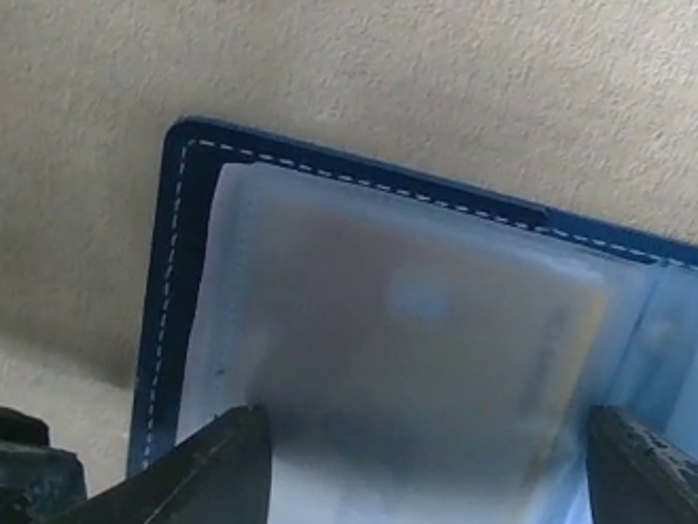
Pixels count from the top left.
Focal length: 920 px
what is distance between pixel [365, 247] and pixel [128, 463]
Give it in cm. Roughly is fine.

Roughly 6 cm

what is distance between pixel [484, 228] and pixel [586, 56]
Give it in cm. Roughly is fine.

Roughly 3 cm

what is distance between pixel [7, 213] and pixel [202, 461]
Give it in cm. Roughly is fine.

Roughly 7 cm

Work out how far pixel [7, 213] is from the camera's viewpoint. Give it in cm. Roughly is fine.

Roughly 16 cm

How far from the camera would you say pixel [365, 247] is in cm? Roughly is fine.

Roughly 14 cm

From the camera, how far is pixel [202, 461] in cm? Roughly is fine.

Roughly 11 cm

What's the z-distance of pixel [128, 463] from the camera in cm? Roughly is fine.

Roughly 17 cm

